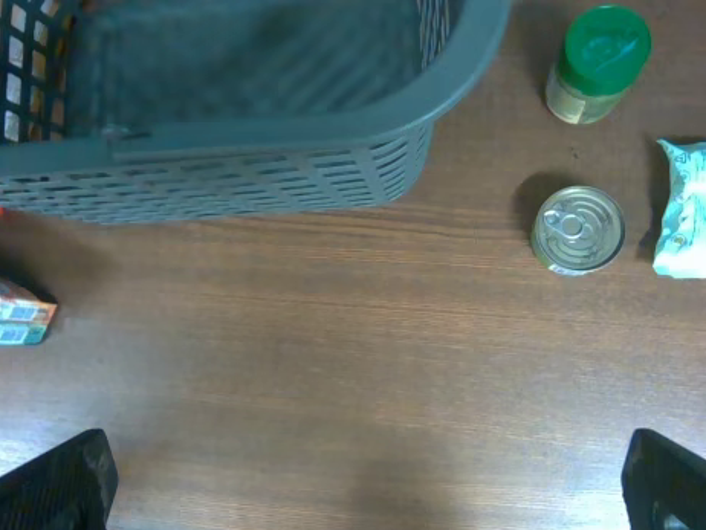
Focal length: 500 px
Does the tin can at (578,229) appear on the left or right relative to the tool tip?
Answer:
Right.
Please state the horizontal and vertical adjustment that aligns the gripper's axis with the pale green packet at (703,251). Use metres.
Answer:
Right 0.278 m / down 0.084 m.
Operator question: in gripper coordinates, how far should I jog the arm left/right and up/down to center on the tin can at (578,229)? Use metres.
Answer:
Right 0.177 m / down 0.073 m.
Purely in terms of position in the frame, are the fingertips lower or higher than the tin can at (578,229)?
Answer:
Lower.
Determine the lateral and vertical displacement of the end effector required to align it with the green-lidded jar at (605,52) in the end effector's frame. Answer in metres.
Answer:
Right 0.184 m / up 0.068 m.
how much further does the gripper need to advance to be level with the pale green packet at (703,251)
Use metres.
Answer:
0.316 m.
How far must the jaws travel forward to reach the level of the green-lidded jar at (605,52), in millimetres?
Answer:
358 mm.
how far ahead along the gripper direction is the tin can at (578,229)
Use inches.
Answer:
13.2 in.
